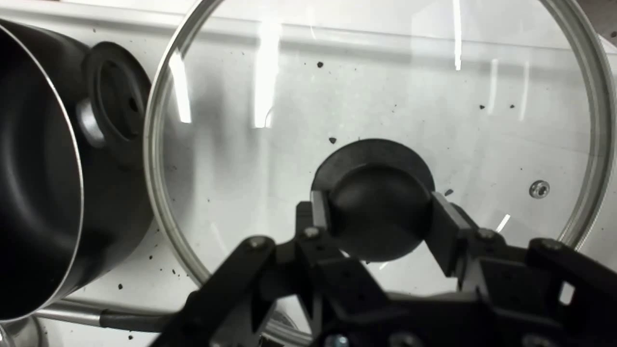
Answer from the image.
Please report the distance between the lens and point (341, 235).
A: 10.7 in
B: 17.9 in
C: 29.9 in
D: 6.4 in
Answer: D
What depth does the camera see point (275, 262) at?
A: 2.9 in
B: 1.1 in
C: 1.8 in
D: 4.6 in
Answer: D
Looking at this photo, what's the depth of point (466, 242)?
A: 5.1 in
B: 2.8 in
Answer: A
Is point (553, 46) in front of point (139, 164), as seen from the camera?
A: Yes
B: No
Answer: A
How much is the distance from point (139, 164) to point (275, 262)?
A: 9.0 in
B: 16.9 in
Answer: A
